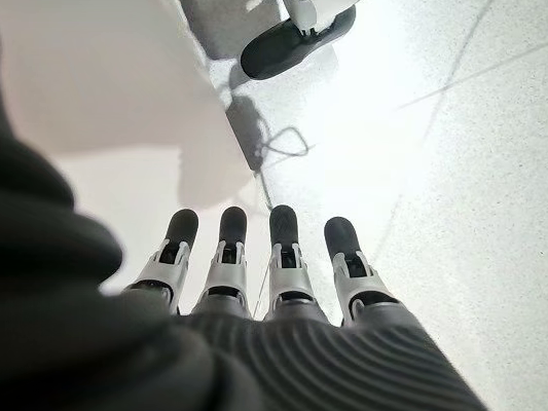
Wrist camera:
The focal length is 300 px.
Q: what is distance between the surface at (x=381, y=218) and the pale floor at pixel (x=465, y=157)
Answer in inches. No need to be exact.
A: That's roughly 6in.
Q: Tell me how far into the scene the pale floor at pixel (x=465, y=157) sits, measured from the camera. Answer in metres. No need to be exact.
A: Looks like 0.53m.
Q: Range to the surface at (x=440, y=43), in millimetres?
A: I'd say 506mm.
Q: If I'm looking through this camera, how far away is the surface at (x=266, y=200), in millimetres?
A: Its depth is about 575mm.
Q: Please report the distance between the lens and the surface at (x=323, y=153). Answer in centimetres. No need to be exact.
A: 55cm.
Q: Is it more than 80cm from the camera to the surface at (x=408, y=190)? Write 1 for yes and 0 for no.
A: 0
